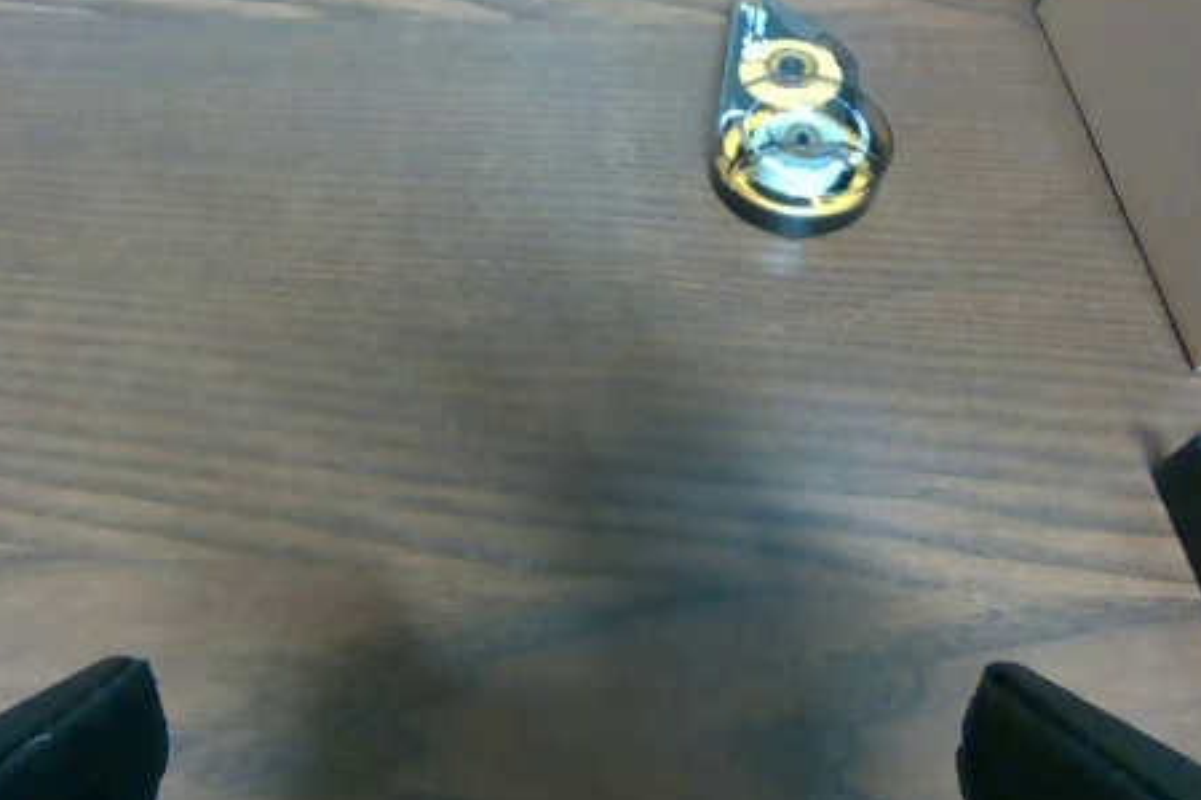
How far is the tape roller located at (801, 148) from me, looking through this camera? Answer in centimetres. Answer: Close to 22.8 centimetres.
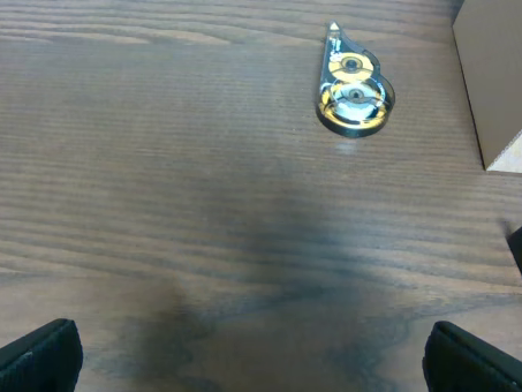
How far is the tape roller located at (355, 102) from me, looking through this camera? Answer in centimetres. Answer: Close to 22.7 centimetres.
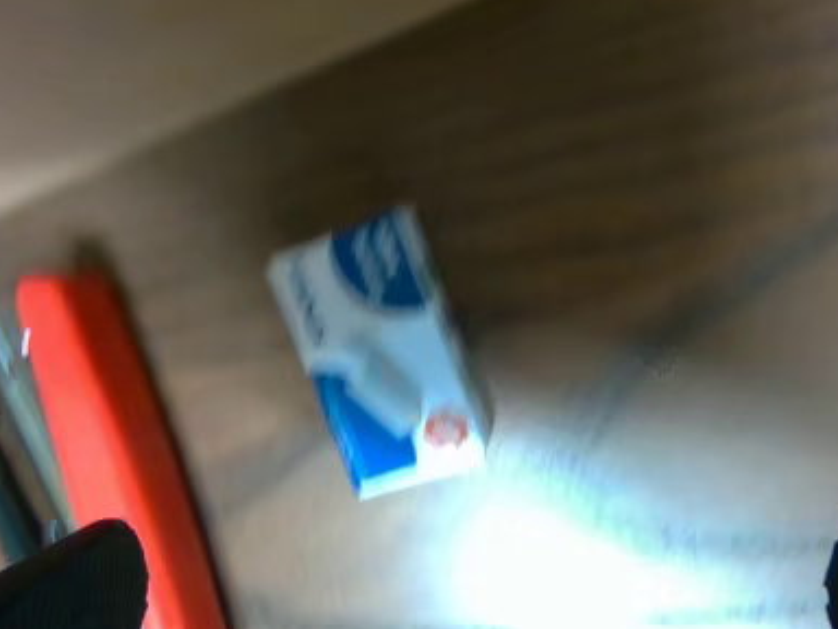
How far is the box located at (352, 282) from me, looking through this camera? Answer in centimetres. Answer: Close to 14.3 centimetres.
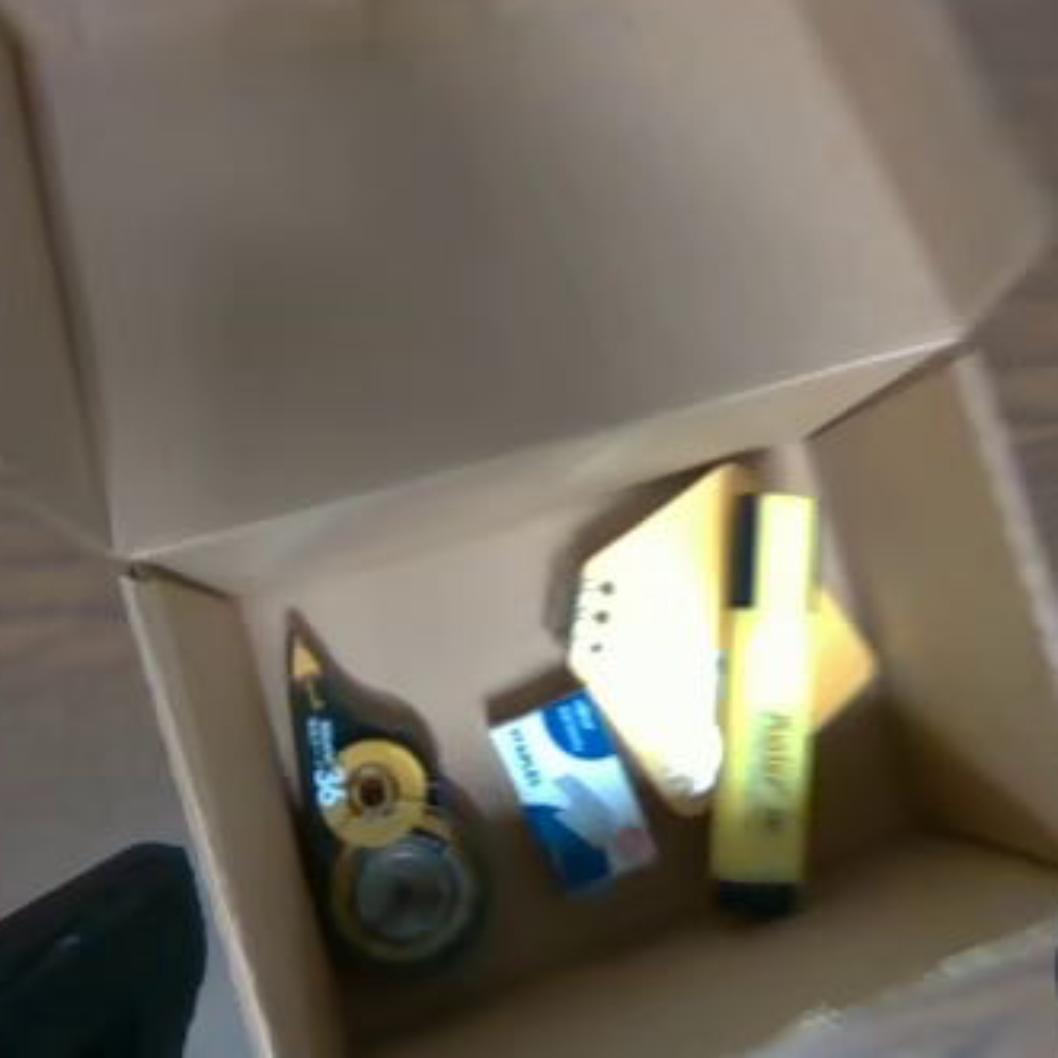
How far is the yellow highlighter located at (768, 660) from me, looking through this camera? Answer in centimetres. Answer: Close to 29.3 centimetres.
